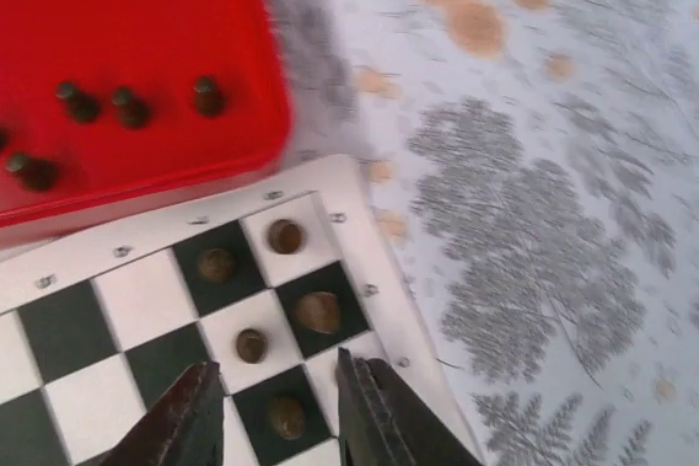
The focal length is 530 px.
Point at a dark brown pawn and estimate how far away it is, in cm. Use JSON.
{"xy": [316, 310], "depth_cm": 21.8}
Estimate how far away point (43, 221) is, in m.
0.205
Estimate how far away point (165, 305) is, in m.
0.243
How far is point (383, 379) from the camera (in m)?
0.080
